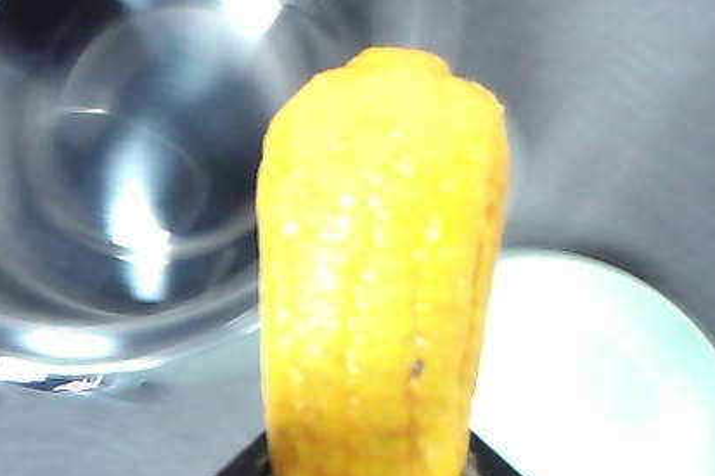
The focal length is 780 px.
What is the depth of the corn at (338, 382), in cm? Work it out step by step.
Actual span ≈ 3.0 cm
Edge pixels: (262, 382), (475, 382)
Apparent span = 475 − 262 = 213 px
Distance from the camera = focal length × actual span / apparent span = 780 × 3.0 / 213 = 11.0 cm
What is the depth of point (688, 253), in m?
0.390
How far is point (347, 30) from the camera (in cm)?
35.9
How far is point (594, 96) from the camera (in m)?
0.397
